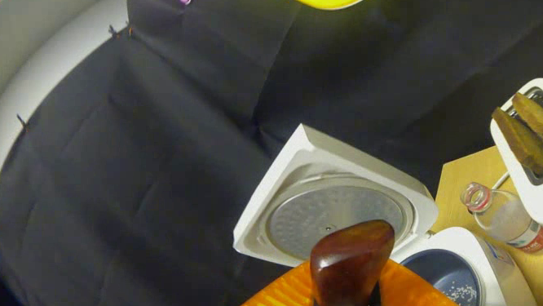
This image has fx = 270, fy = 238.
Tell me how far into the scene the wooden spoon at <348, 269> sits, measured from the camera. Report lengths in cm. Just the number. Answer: 7.7
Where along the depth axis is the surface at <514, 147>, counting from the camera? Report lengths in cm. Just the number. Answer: 20.2
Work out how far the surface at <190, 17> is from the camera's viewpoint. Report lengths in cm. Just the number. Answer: 58.8
